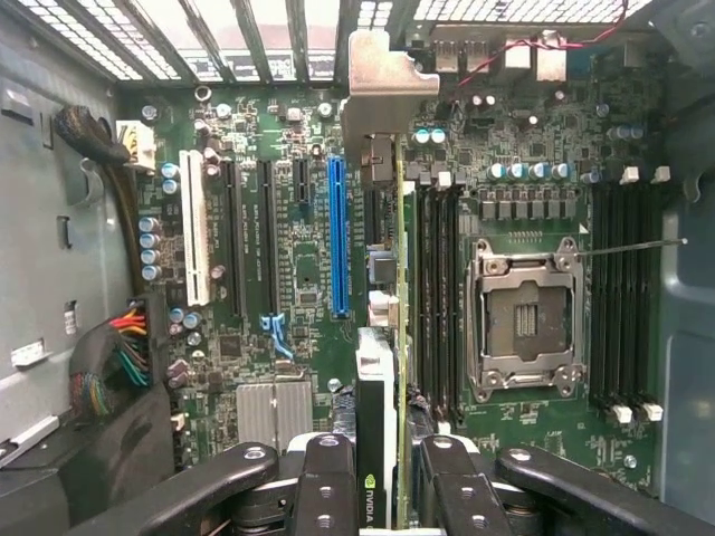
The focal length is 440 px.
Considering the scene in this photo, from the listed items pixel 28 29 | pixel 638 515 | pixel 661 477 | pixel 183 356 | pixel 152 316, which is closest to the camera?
pixel 638 515

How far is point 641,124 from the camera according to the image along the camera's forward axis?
272mm

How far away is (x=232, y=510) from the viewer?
0.091m

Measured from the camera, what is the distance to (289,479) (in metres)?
0.095

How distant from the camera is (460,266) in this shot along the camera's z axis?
10.57 inches

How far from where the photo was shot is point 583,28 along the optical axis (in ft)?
0.758

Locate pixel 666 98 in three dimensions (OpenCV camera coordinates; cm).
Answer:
(19.0, -10.7, 26.6)

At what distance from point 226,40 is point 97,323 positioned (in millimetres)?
151

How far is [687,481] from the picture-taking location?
269mm

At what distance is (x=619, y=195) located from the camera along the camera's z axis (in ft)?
0.882

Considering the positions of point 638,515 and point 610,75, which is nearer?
point 638,515

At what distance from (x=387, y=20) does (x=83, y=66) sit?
0.496 feet

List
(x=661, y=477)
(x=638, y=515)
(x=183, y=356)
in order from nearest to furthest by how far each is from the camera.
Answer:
(x=638, y=515), (x=183, y=356), (x=661, y=477)

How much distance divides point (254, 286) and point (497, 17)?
195 mm

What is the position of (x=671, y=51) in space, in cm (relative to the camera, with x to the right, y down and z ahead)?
(18.7, -13.1, 25.7)

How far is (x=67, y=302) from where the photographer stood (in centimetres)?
19.6

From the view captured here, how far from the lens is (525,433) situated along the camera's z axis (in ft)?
0.930

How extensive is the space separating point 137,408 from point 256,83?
0.602 feet

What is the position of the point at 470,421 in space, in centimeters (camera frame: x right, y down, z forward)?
(7.3, 9.5, 28.0)

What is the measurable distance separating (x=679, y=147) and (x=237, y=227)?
10.49 inches

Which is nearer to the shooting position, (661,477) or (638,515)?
(638,515)

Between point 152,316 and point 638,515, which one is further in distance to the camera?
point 152,316

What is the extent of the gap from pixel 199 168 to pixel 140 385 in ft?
0.404
